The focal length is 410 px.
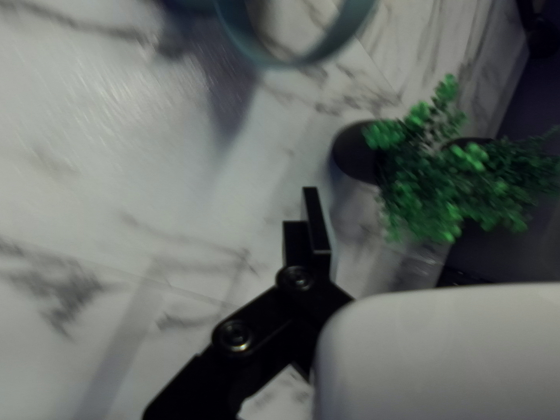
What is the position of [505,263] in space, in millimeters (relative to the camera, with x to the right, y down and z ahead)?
(380, 91, 705)

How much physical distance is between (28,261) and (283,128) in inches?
9.40

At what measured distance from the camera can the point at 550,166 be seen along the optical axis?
1.735 ft

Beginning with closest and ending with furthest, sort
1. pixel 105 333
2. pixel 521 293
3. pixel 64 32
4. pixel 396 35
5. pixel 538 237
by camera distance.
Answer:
pixel 521 293, pixel 64 32, pixel 105 333, pixel 396 35, pixel 538 237

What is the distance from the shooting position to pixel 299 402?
0.52 m

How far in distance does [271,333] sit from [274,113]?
304mm

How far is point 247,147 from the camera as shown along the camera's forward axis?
36.6 cm

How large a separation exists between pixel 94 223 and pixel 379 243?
1.300 feet

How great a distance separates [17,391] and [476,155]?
1.305ft

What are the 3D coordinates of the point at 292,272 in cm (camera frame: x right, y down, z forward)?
(0.3, 1.7, 11.5)

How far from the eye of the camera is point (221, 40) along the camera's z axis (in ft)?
1.06

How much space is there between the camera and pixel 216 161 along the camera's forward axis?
0.35 m

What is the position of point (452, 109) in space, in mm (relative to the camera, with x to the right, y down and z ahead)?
(261, -153, 631)

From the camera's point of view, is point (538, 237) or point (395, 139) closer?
point (395, 139)

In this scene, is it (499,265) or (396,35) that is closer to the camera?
(396,35)

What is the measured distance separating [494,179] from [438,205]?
25.1 cm

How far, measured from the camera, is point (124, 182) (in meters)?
0.29

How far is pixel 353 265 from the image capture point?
538mm

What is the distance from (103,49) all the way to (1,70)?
0.06 m

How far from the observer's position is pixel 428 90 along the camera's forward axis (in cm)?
56.7

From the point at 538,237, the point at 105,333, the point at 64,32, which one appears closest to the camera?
the point at 64,32

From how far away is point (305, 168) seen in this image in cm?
42.8
